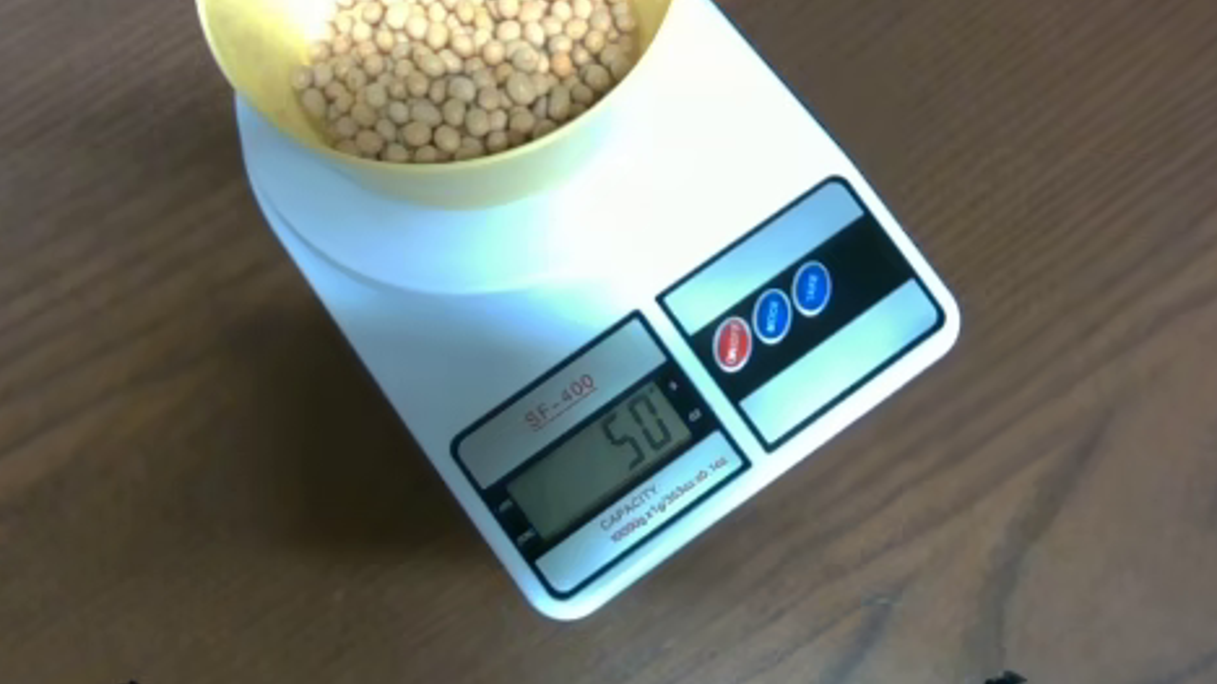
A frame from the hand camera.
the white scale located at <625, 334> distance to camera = 0.24 m
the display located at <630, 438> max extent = 0.05 m
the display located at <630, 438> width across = 0.02 m
